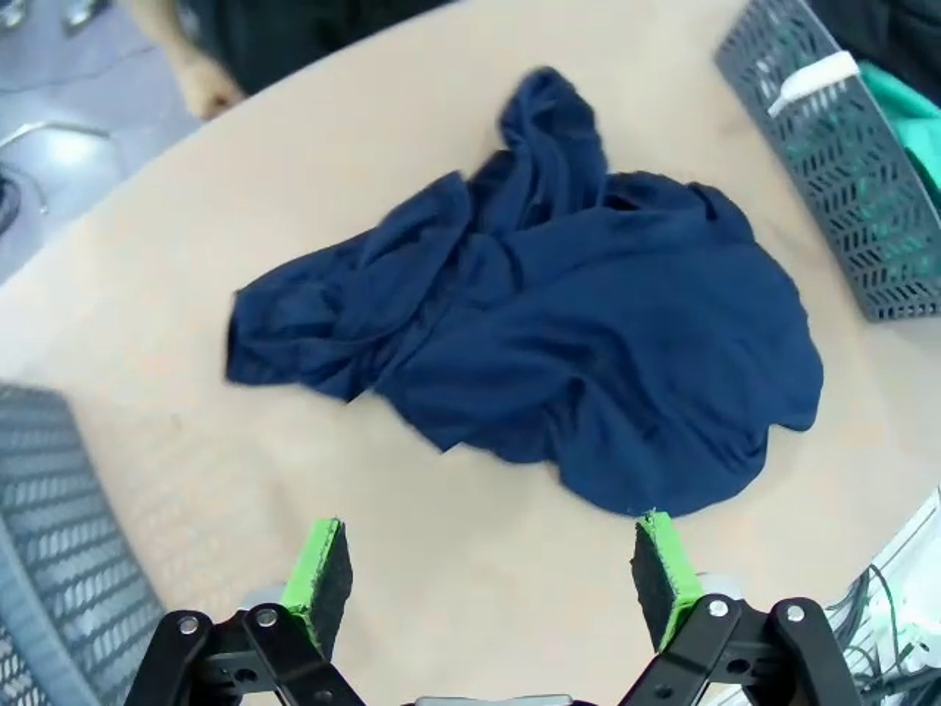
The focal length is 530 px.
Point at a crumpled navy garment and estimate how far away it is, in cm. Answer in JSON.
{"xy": [559, 355], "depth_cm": 27.7}
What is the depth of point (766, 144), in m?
0.368
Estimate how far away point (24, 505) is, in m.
0.229
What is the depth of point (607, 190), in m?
0.305
